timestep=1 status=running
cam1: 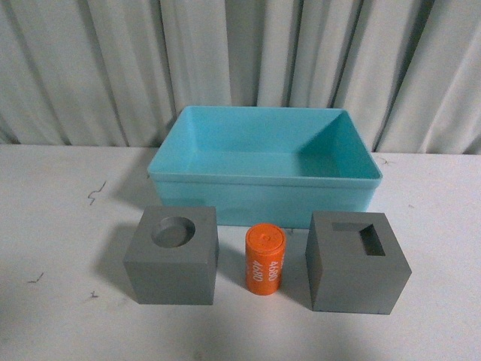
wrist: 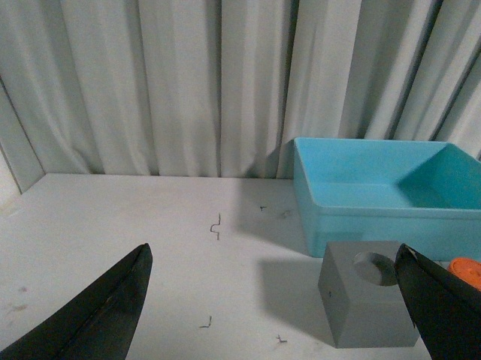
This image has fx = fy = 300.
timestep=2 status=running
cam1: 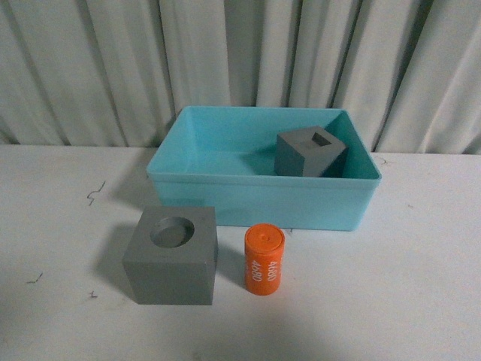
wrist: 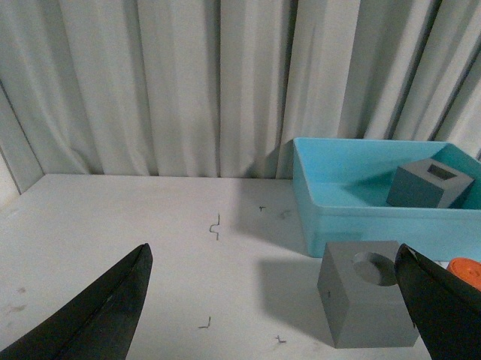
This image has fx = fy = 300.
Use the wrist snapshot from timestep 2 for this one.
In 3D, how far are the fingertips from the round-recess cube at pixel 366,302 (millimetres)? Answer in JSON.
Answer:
{"result_mm": 244}
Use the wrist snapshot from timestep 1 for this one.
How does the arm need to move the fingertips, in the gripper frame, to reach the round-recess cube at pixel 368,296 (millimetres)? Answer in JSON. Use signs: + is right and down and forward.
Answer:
{"right_mm": 121, "down_mm": 178, "forward_mm": 126}
